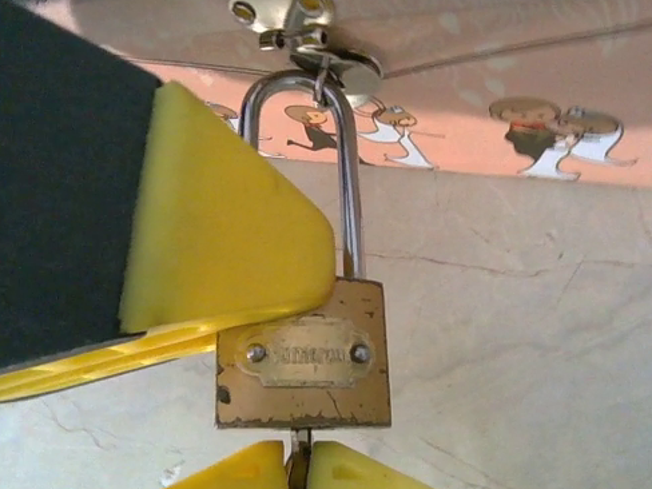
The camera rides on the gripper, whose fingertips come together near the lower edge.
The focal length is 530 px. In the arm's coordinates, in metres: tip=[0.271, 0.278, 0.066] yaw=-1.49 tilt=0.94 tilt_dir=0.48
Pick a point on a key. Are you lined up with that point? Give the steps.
Key: pixel (297, 457)
Spot straight below the gripper: (397, 476)
Error right in the picture ≈ 0.005 m (measured parallel to the ground, though from here the point appears left of the landing spot)
Error up in the picture ≈ 0.003 m
Picture right, in the arm's axes = (cos(yaw), sin(yaw)) = (cos(-1.49), sin(-1.49)) = (0.081, -0.997)
Picture up, in the arm's axes = (-sin(yaw), cos(yaw)) = (0.997, 0.081)
Move = error right · picture right + error up · picture up = 0.005 · (0.081, -0.997) + 0.003 · (0.997, 0.081) = (0.003, -0.005) m
Target = tip + move = (0.271, 0.278) + (0.003, -0.005) = (0.274, 0.273) m
Distance to move = √(0.003² + (-0.005)²) = 0.006 m
Lined up (within 0.02 m)? 0.006 < 0.02, so yes
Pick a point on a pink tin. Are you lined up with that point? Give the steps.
Pink tin: pixel (537, 46)
Spot straight below the gripper: (397, 476)
Error right in the picture ≈ 0.052 m
Error up in the picture ≈ 0.071 m
Picture right, in the arm's axes = (cos(yaw), sin(yaw)) = (cos(-1.49), sin(-1.49)) = (0.081, -0.997)
Picture up, in the arm's axes = (-sin(yaw), cos(yaw)) = (0.997, 0.081)
Move = error right · picture right + error up · picture up = 0.052 · (0.081, -0.997) + 0.071 · (0.997, 0.081) = (0.075, -0.046) m
Target = tip + move = (0.271, 0.278) + (0.075, -0.046) = (0.346, 0.232) m
Distance to move = √(0.075² + (-0.046)²) = 0.088 m
Lined up (within 0.02 m)? 0.088 ≥ 0.02, so no
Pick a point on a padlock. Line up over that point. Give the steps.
Padlock: pixel (305, 353)
Spot straight below the gripper: (397, 476)
Error right in the picture ≈ 0.010 m (measured parallel to the ground, though from here the point appears left of the landing spot)
Error up in the picture ≈ 0.018 m
Picture right, in the arm's axes = (cos(yaw), sin(yaw)) = (cos(-1.49), sin(-1.49)) = (0.081, -0.997)
Picture up, in the arm's axes = (-sin(yaw), cos(yaw)) = (0.997, 0.081)
Move = error right · picture right + error up · picture up = 0.010 · (0.081, -0.997) + 0.018 · (0.997, 0.081) = (0.019, -0.009) m
Target = tip + move = (0.271, 0.278) + (0.019, -0.009) = (0.290, 0.269) m
Distance to move = √(0.019² + (-0.009)²) = 0.021 m
Already lined up (within 0.02 m)? 0.021 ≥ 0.02, so no
